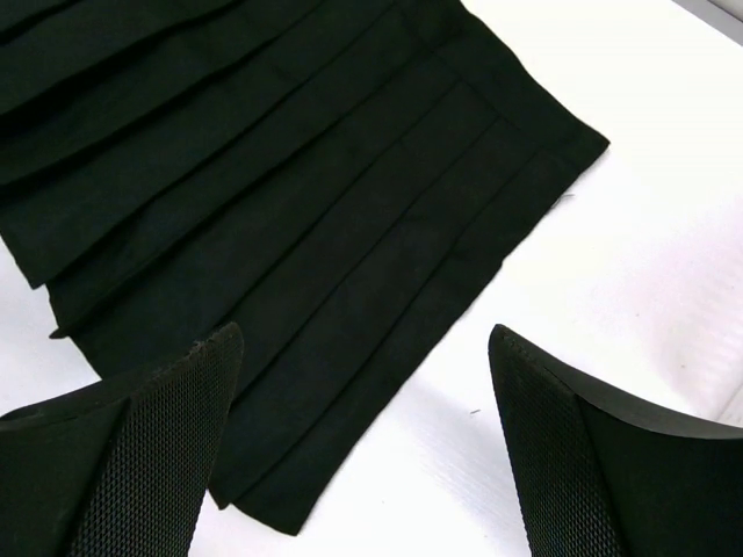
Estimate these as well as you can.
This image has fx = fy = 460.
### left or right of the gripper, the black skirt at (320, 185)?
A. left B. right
A

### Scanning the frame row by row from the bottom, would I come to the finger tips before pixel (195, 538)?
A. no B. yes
A

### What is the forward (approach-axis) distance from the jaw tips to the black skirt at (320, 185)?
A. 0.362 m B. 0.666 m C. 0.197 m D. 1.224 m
C

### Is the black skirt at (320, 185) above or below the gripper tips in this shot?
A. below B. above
B

